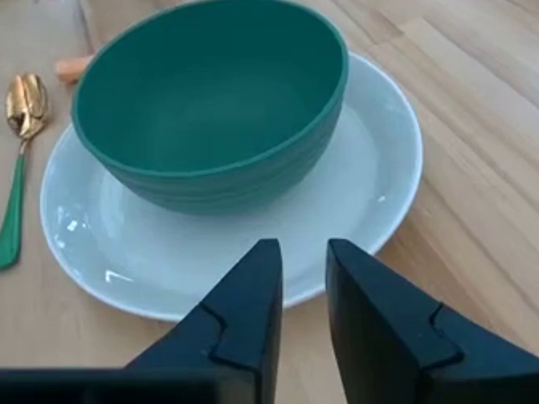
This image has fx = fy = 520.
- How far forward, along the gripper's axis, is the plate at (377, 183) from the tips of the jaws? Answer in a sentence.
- The forward offset of the plate at (377, 183) from the gripper's fingertips along the gripper's axis is 7.1 in.
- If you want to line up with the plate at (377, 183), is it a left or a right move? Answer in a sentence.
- In this image, the plate at (377, 183) sits on the gripper's right.
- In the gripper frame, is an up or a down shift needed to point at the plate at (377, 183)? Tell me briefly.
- The gripper should go down.
